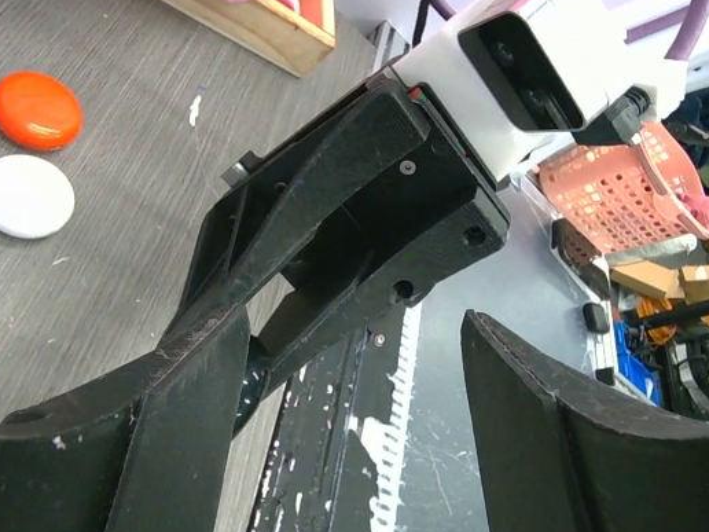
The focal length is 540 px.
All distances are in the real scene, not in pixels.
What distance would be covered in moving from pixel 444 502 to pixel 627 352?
9.682ft

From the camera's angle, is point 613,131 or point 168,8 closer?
point 613,131

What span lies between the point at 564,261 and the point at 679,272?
282.8cm

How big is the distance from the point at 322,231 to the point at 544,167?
0.74m

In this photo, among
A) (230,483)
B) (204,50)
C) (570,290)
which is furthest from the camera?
(570,290)

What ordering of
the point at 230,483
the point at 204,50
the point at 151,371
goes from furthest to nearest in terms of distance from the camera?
1. the point at 204,50
2. the point at 230,483
3. the point at 151,371

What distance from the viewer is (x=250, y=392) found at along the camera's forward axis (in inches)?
7.04

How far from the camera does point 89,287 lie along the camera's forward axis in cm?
32.7

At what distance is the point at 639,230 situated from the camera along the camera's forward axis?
0.88 meters

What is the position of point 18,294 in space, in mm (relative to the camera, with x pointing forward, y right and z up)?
(299, -186, -16)

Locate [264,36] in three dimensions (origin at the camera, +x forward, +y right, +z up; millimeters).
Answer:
(484, -82, 209)

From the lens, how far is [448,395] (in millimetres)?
532

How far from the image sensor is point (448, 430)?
514 millimetres

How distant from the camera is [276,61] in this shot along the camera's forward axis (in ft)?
1.69

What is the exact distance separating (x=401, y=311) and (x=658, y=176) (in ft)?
1.62

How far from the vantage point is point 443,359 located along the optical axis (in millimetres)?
544

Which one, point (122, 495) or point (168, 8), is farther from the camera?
point (168, 8)

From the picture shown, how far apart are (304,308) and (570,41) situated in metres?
0.13

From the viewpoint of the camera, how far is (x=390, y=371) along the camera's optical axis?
0.48 m

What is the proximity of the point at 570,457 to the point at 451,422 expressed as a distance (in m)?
0.47

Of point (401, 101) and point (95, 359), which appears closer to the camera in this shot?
point (401, 101)

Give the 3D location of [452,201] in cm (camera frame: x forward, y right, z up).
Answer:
(19.1, 3.5, 2.3)

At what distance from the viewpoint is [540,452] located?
0.271 feet
